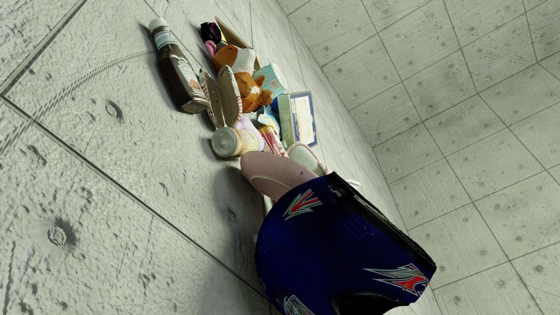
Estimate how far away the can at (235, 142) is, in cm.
82.2
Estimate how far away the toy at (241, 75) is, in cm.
99.0
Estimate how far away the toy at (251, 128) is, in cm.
94.6
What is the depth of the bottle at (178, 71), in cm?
77.0
